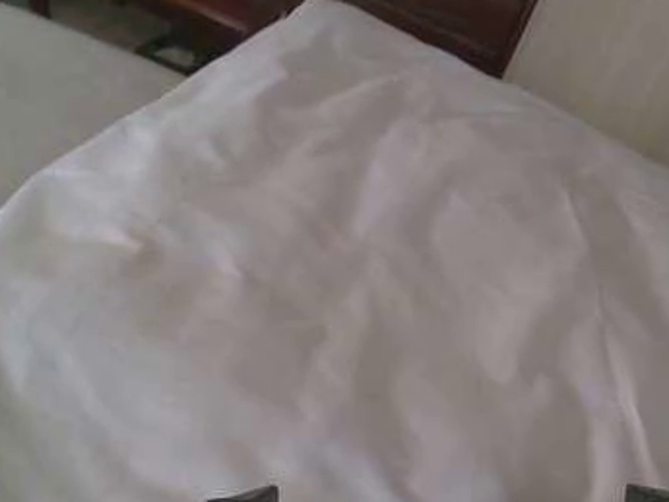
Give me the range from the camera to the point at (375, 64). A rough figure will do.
1065 millimeters.
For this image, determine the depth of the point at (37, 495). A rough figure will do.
277 millimeters.
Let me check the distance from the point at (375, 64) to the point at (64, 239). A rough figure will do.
686 millimeters.
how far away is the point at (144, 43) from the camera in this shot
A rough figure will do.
2838 millimeters.
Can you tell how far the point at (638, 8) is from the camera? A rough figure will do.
3083 millimeters.
